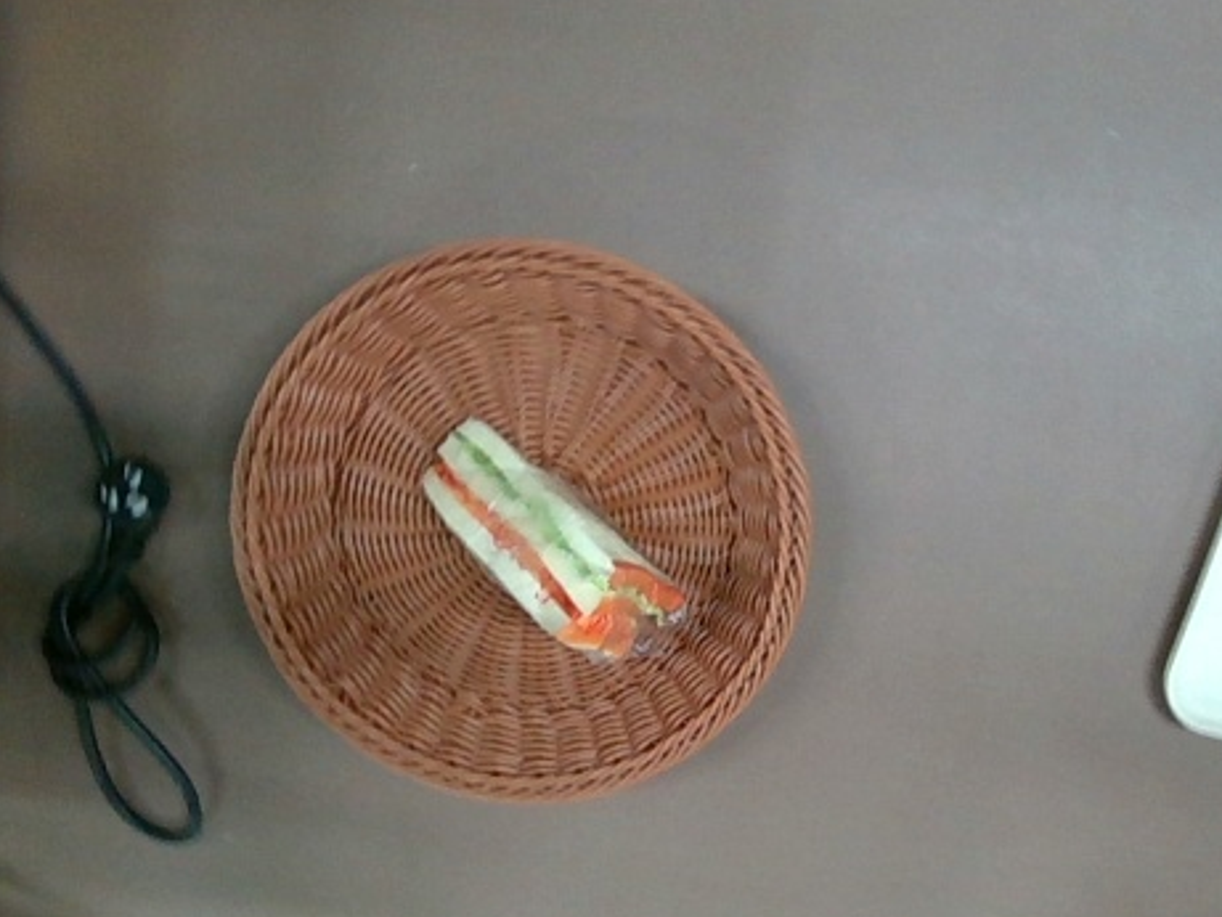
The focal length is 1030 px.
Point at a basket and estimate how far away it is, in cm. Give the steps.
Pixel: (359, 661)
Edges: (231, 520), (809, 520)
Apparent size = 809 - 231 = 578 px
Real size ~ 29.1 cm
Depth = focal length * real size / apparent size = 1030 * 29.1 / 578 = 51.9 cm
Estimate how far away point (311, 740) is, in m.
0.600
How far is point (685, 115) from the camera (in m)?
0.534
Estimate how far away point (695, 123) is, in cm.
53.5
